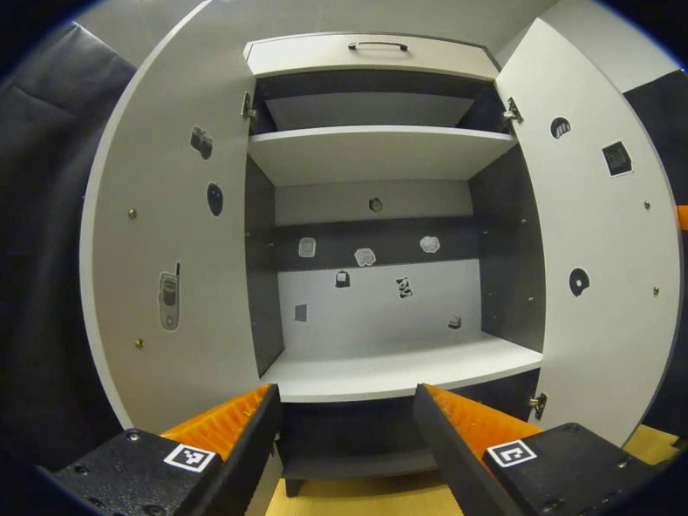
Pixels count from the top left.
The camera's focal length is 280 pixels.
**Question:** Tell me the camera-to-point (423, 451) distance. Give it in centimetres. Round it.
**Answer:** 37cm

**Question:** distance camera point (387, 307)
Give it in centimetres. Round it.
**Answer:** 61cm

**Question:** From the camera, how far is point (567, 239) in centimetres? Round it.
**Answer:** 29cm

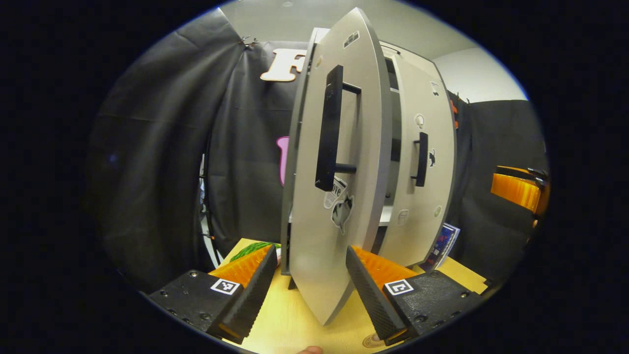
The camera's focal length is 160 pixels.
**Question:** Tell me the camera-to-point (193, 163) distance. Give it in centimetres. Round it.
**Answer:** 46cm

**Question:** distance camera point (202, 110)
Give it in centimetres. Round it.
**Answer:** 45cm

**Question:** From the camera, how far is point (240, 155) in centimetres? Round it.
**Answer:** 65cm

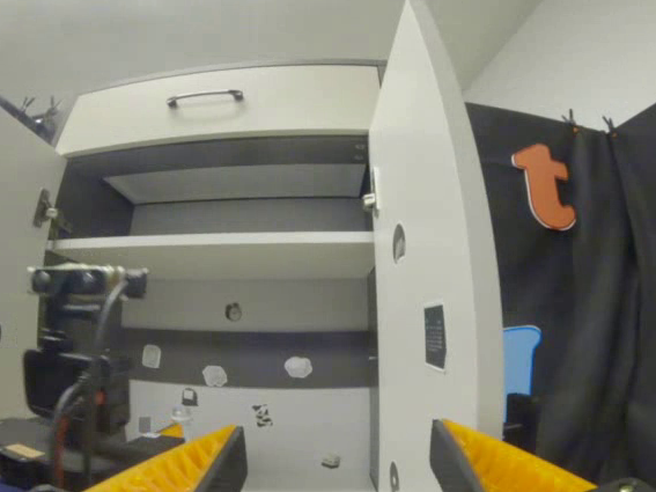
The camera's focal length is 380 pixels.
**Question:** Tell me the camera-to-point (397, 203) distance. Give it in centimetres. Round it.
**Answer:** 30cm

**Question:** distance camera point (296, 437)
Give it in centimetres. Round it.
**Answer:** 61cm

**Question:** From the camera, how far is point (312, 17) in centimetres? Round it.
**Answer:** 149cm

